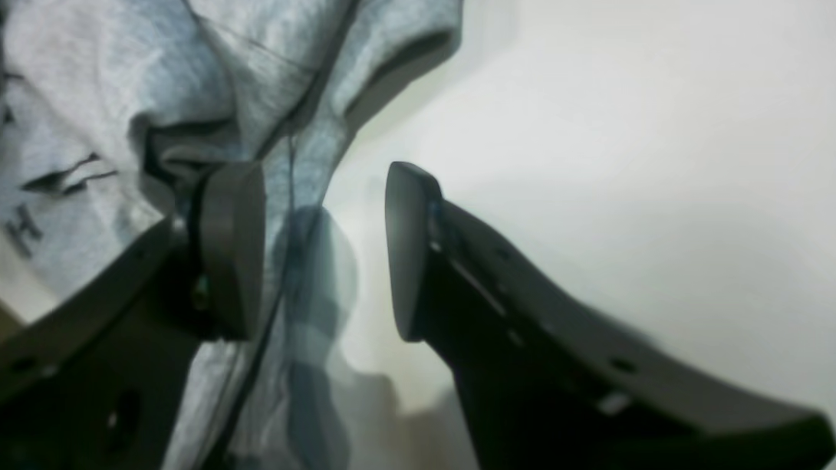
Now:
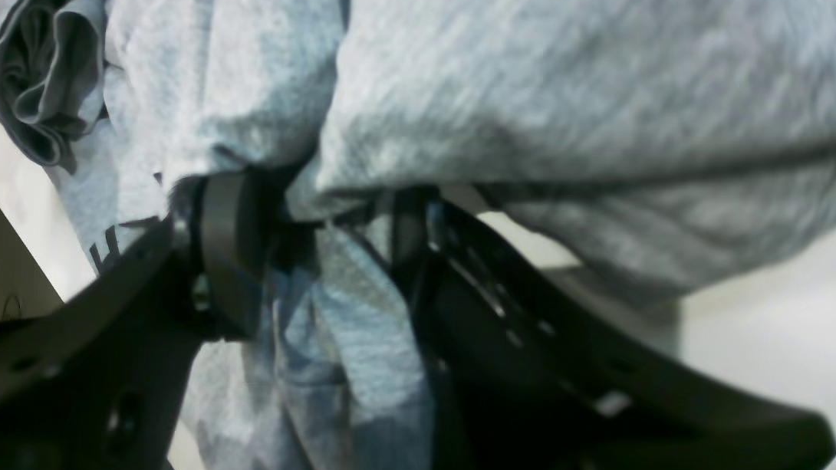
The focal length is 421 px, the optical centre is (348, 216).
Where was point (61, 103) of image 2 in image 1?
out of view
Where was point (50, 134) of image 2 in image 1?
out of view
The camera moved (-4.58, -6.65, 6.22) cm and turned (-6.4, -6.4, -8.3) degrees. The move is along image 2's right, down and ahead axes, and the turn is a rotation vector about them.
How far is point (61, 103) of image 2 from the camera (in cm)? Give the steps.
In image 1: out of view, so can't triangulate
Estimated depth ≈ 19.5 cm
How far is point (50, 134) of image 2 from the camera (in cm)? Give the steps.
In image 1: out of view, so can't triangulate
Estimated depth ≈ 20.1 cm
